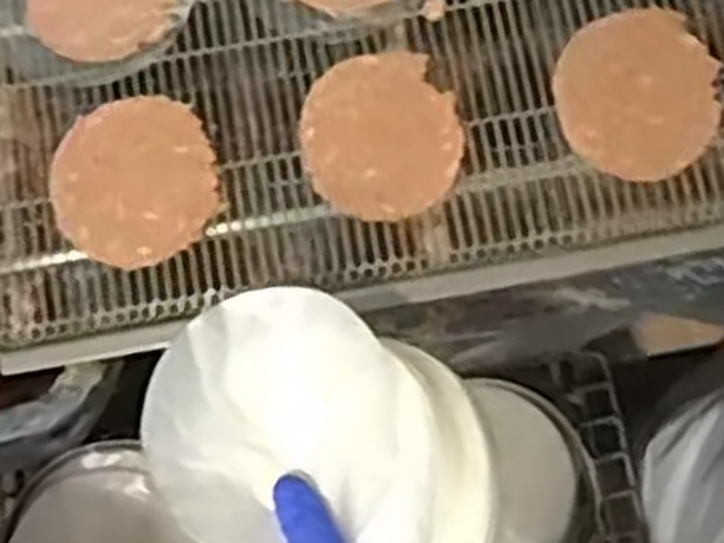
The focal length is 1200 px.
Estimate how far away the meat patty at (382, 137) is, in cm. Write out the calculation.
Edges: (382, 52), (382, 225)
True size ≈ 8.9 cm
Size in the image = 225 - 52 = 173 px
Depth = focal length · true size / size in the image = 1200 · 8.9 / 173 = 61.7 cm
